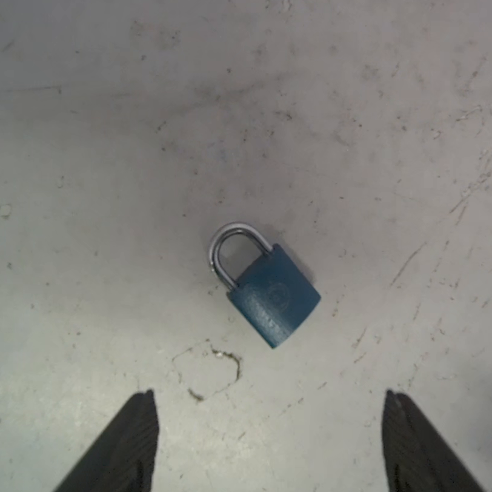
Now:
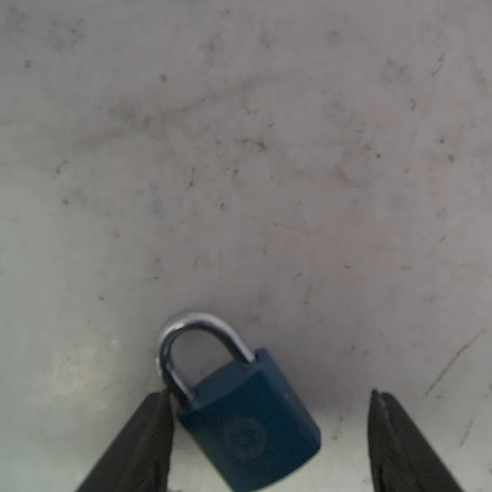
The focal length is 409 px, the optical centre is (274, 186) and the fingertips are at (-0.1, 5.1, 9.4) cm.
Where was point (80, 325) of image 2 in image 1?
[169, 233]
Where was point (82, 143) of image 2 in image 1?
[175, 110]
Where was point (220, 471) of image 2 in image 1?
[264, 329]
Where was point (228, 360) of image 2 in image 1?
[258, 254]
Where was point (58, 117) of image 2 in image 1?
[161, 93]
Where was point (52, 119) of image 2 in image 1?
[157, 94]
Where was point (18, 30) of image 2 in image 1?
[138, 35]
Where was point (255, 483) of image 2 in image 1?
[285, 331]
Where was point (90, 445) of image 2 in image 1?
[171, 320]
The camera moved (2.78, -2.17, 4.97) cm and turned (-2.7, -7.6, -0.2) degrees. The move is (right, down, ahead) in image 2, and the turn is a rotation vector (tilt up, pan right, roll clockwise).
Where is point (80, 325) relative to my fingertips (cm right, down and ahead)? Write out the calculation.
Same point in image 1: (169, 233)
Lens distortion: small
Corrected for the turn = (169, 233) rotated by (2.7, 7.6, 0.2) degrees = (225, 212)
Disparity in x = 225 - 80 = 145 px
Pixels from centre = 225 - 274 = -49 px
Depth = (focal length × move right - pixels from centre × move ahead) / disparity = (409 × 2.78 - (-49) × 4.97) / 145 = (1137.02 - (-243.53)) / 145 = 1380.55 / 145 = 9.5 cm
Right of the camera ≈ -4.5 cm
Down from the camera ≈ 3.0 cm
From the fingertips = (right, down, depth) - fingertips = (-4.5, 3.0, 9.5) - (-0.1, 5.1, 9.4) = (-4.4, -2.1, 0.1) cm
Would the fingertips close on that exact spot? maybe
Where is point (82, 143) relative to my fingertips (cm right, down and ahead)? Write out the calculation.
Same point in image 1: (175, 110)
Lens distortion: small
Corrected for the turn = (175, 110) rotated by (2.7, 7.6, 0.2) degrees = (231, 92)
Disparity in x = 231 - 82 = 149 px
Pixels from centre = 231 - 274 = -43 px
Depth = (focal length × move right - pixels from centre × move ahead) / disparity = (409 × 2.78 - (-43) × 4.97) / 149 = (1137.02 - (-213.71)) / 149 = 1350.73 / 149 = 9.1 cm
Right of the camera = (x - centre x) × depth / focal length = (82 - 274) × 9.1 / 409 = -4.3 cm
Down from the camera = (y - centre y) × depth / focal length = (143 - 186) × 9.1 / 409 = -1.0 cm
From the fingertips = (right, down, depth) - fingertips = (-4.3, -1.0, 9.1) - (-0.1, 5.1, 9.4) = (-4.2, -6.1, -0.3) cm
Would the fingertips close on that exact spot? no
